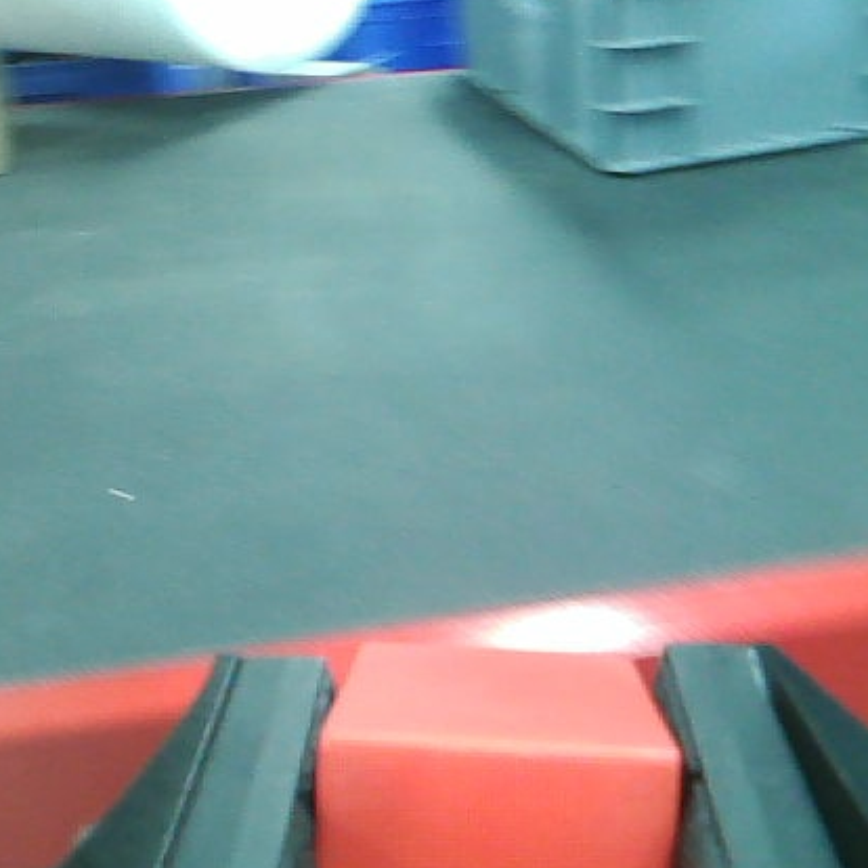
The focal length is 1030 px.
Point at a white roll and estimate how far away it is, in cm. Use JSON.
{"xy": [187, 1], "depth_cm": 134.5}
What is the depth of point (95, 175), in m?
1.254
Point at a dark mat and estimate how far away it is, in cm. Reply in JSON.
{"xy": [439, 344], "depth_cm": 81.9}
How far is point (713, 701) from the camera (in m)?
0.098
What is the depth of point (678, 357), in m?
0.789
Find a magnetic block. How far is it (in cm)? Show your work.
Location: (500, 858)
Opposite edges: (317, 808), (677, 812)
Size in pixels = sqrt((677 - 317)**2 + (812 - 808)**2) = 360 px
Physical size ~ 3.2 cm
Distance = focal length * physical size / size in pixels = 1030 * 3.2 / 360 = 9.2 cm
